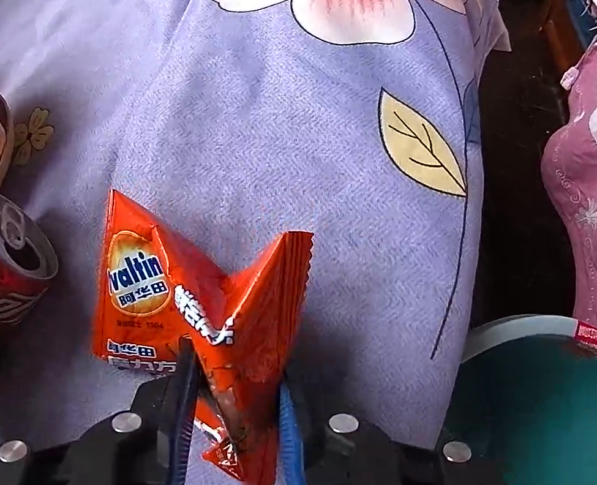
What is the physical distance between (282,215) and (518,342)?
151 mm

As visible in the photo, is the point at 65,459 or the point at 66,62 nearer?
the point at 65,459

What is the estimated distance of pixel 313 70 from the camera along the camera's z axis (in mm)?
157

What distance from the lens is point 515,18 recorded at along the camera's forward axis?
2.582ft

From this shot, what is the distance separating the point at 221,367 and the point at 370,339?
0.061 meters

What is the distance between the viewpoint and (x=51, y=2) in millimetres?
216

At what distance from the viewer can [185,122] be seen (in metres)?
0.158

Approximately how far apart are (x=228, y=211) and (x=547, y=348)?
20.3 centimetres

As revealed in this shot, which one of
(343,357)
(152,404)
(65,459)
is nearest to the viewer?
(65,459)

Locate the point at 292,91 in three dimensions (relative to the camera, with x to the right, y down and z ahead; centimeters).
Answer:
(-0.1, -6.6, 15.6)

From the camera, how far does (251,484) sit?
0.313 ft

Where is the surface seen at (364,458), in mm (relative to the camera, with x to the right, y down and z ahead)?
(15, 43, 67)

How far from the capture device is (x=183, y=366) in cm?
9.6

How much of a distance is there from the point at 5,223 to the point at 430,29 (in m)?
0.214

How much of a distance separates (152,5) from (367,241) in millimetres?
195

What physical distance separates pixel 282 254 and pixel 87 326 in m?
0.099

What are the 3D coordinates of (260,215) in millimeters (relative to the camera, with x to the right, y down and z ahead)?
(-15, -11, 145)

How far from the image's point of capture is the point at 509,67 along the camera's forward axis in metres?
0.762

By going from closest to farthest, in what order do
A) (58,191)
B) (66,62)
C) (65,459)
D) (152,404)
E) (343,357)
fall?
(65,459) → (152,404) → (343,357) → (58,191) → (66,62)

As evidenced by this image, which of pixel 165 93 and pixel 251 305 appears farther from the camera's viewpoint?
pixel 165 93

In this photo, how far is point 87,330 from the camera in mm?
139

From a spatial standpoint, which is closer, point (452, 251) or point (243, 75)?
point (452, 251)

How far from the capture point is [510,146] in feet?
2.351
